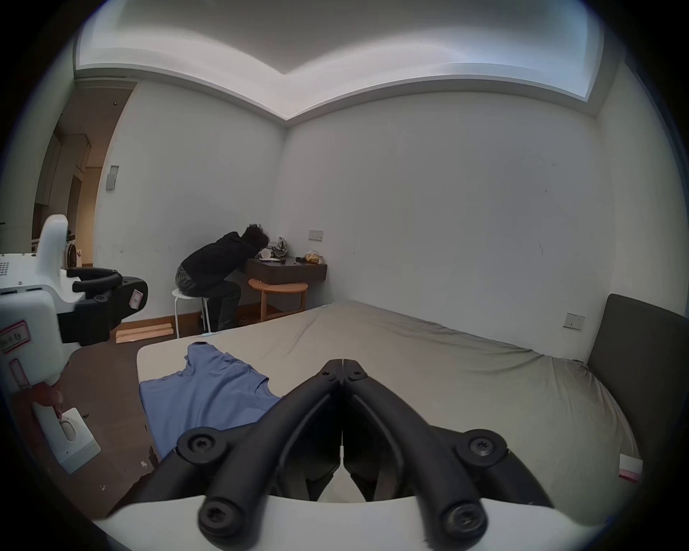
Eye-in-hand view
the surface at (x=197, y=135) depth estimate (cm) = 131.0
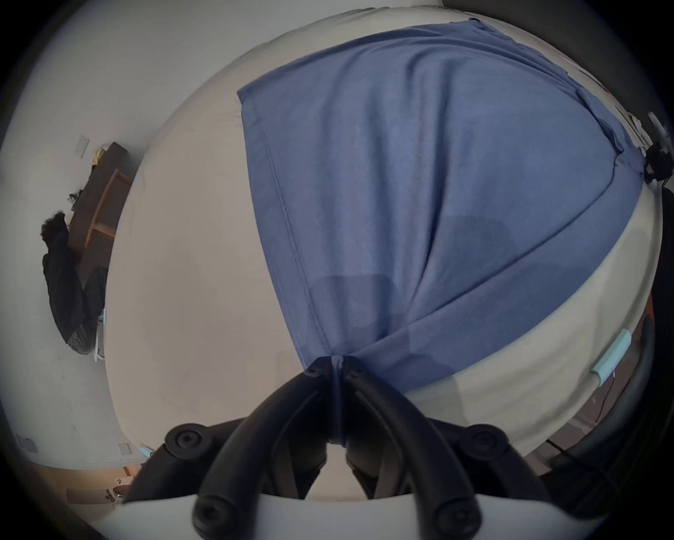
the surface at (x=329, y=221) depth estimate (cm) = 13.5
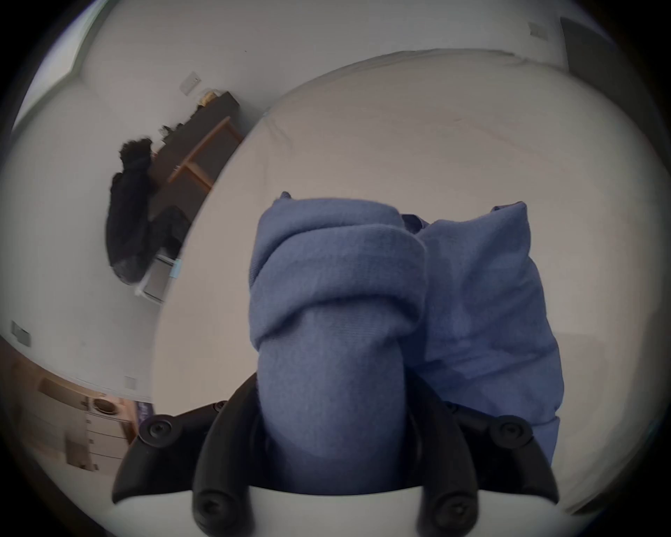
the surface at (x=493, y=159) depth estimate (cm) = 15.9
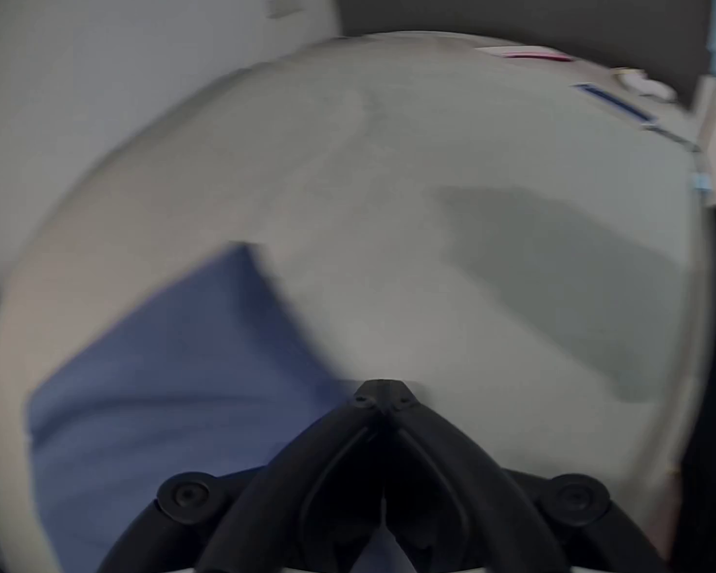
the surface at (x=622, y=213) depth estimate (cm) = 15.0
